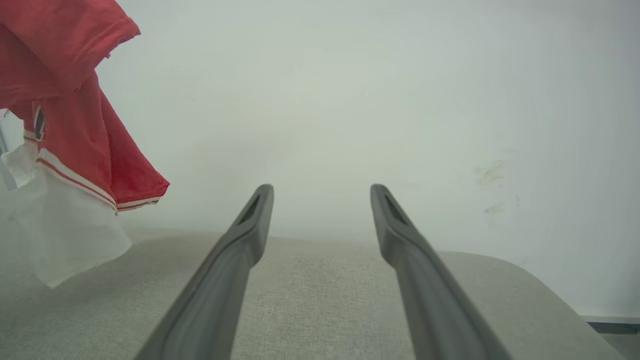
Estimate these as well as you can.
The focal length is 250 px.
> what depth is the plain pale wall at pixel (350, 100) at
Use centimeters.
55.1 centimeters.
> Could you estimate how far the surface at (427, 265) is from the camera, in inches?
2.6 inches.
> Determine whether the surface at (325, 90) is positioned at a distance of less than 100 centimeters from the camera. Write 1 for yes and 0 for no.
1
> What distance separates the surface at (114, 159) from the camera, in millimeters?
314 millimeters.
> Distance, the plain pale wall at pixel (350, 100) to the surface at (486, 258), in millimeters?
421 millimeters.
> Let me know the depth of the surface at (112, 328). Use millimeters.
248 millimeters.
